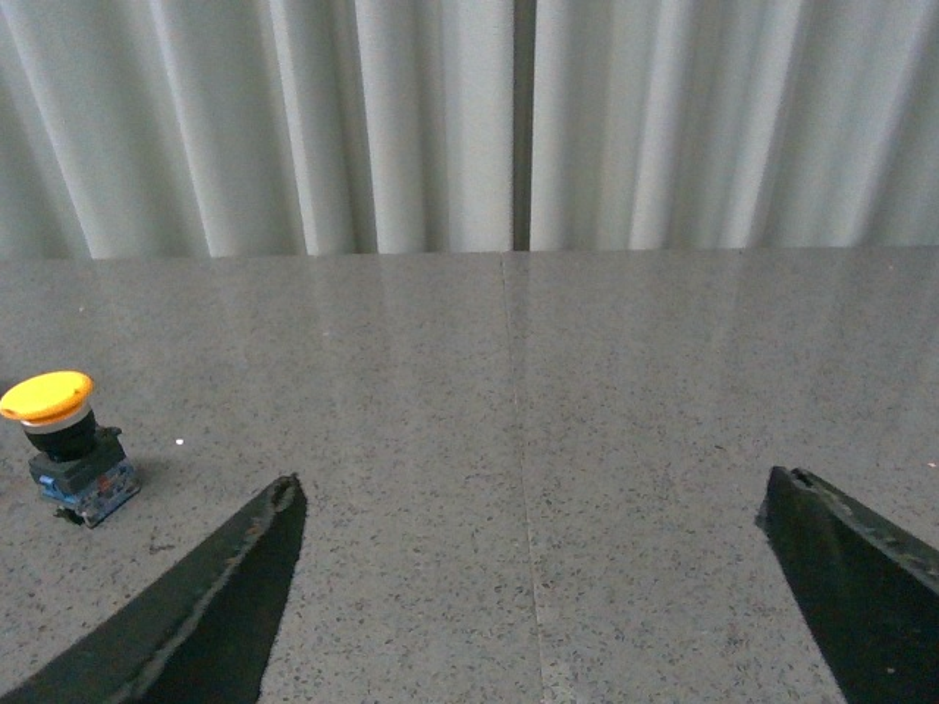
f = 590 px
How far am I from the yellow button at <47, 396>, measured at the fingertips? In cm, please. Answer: 27.5
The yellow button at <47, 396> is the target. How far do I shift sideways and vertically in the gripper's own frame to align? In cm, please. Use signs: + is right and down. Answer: -21.1, 8.5
